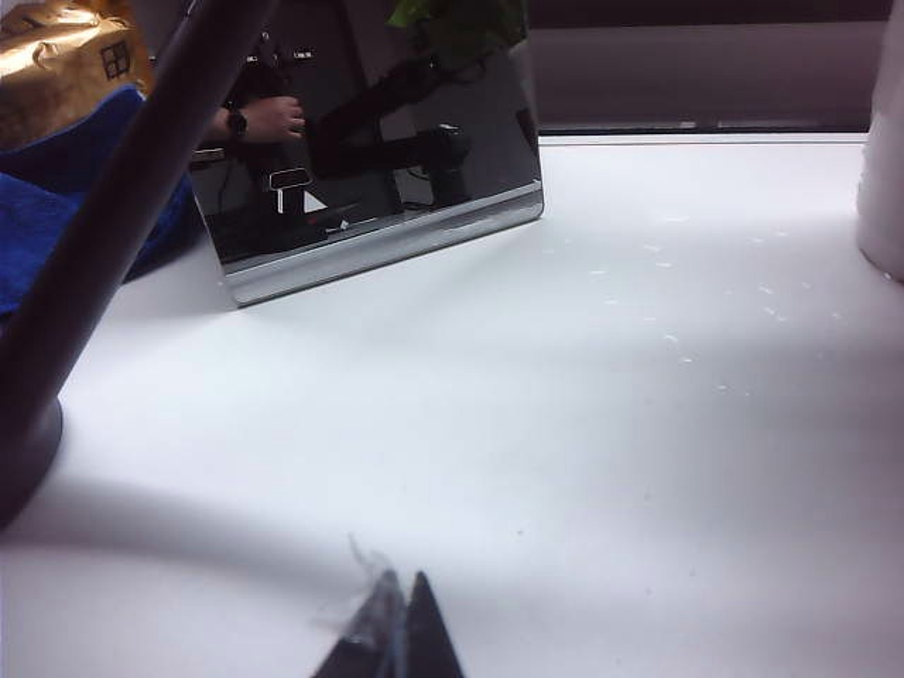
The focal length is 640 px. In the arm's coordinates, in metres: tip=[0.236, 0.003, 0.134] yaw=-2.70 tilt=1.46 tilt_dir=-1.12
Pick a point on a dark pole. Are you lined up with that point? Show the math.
Dark pole: pixel (99, 254)
Where the gripper would land if lowered straight down: below the picture
Error right in the picture: about -0.113 m
Error up in the picture: about 0.133 m
Picture right, in the arm's axes = (cos(yaw), sin(yaw)) = (cos(-2.70), sin(-2.70)) = (-0.904, -0.427)
Picture up, in the arm's axes = (-sin(yaw), cos(yaw)) = (0.427, -0.904)
Move = error right * picture right + error up * picture up = -0.113 * (-0.904, -0.427) + 0.133 * (0.427, -0.904) = (0.159, -0.072) m
New position = tip + move = (0.236, 0.003) + (0.159, -0.072) = (0.395, -0.069) m
Distance to move = sqrt(0.159^2 + (-0.072)^2) = 0.175 m
Lined up (within 0.02 m)? 0.175 >= 0.02, so no
